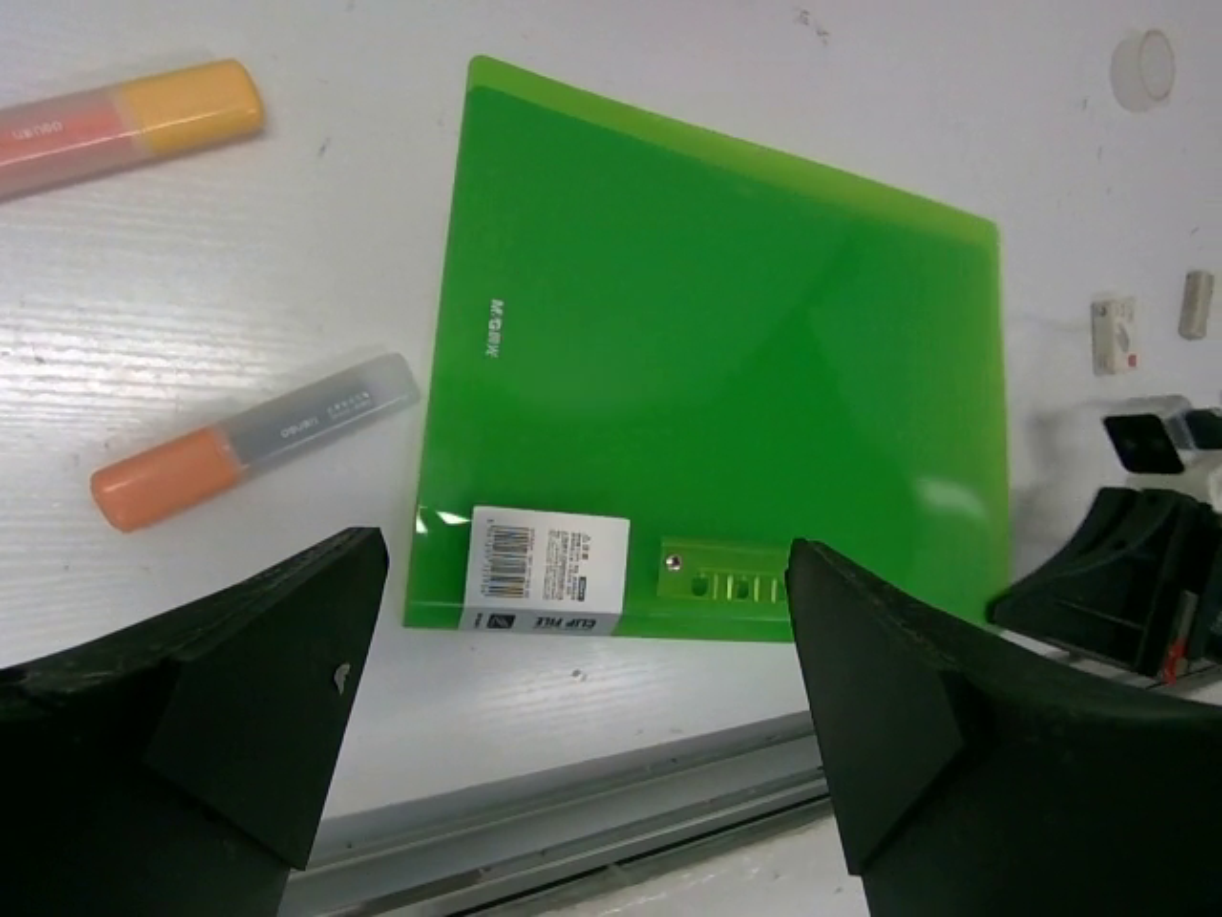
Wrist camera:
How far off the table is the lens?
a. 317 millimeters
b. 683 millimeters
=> a. 317 millimeters
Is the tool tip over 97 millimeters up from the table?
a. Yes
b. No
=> a. Yes
